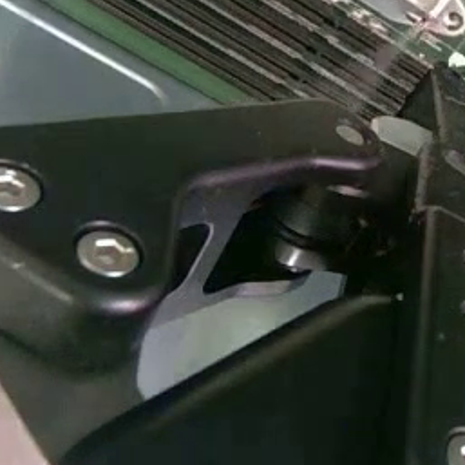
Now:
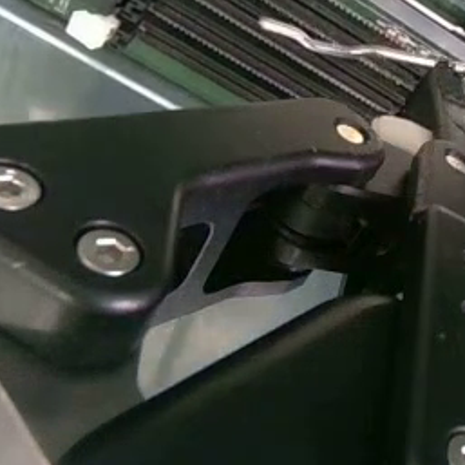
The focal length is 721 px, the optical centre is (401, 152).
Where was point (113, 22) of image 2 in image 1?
out of view
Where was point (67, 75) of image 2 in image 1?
out of view
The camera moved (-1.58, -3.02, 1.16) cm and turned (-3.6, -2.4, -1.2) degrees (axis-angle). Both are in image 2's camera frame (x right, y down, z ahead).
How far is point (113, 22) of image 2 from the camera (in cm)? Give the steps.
Match in image 1: out of view, so can't triangulate
Depth by eye ≈ 17.5 cm
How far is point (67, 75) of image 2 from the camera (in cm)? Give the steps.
Match in image 1: out of view, so can't triangulate
Depth by eye ≈ 18.2 cm
